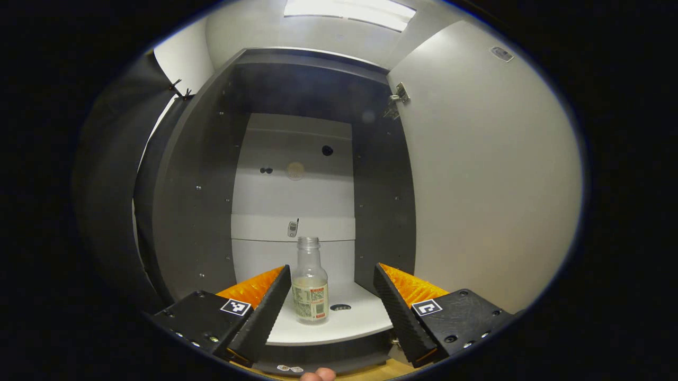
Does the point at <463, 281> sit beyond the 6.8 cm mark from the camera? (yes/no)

Yes

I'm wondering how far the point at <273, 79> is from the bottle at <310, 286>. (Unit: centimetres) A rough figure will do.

48

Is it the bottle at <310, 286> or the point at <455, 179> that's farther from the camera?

bottle at <310, 286>

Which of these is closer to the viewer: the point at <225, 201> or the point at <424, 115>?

point at <424, 115>

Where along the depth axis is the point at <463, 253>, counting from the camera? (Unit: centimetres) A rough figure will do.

15

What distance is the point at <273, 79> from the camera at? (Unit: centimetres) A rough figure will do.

29

